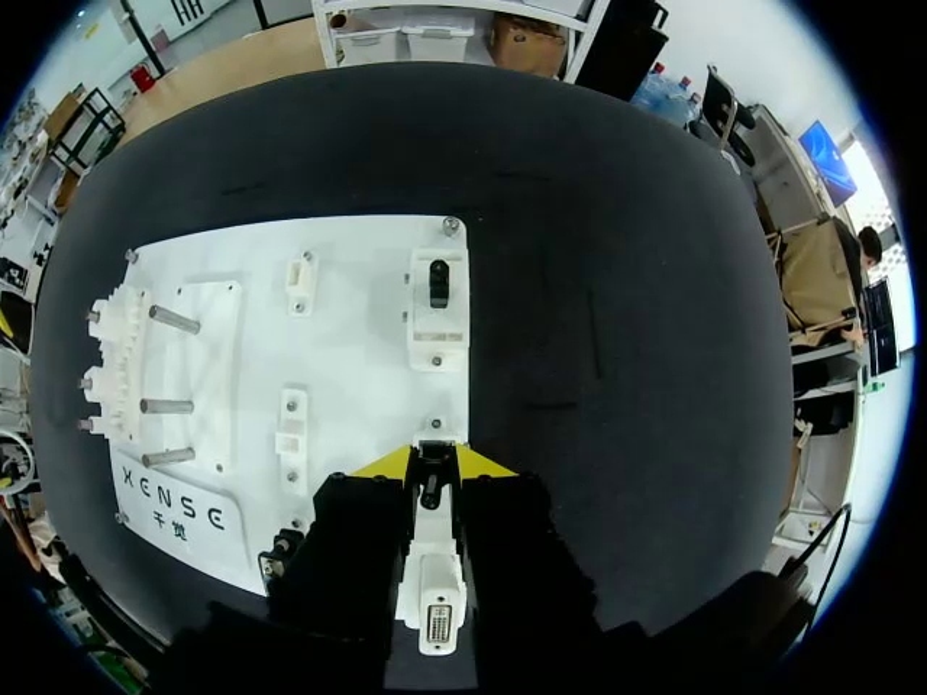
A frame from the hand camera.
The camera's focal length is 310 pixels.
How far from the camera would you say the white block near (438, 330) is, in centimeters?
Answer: 14.1 cm.
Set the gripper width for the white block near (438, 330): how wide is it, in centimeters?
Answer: 2.7 cm.
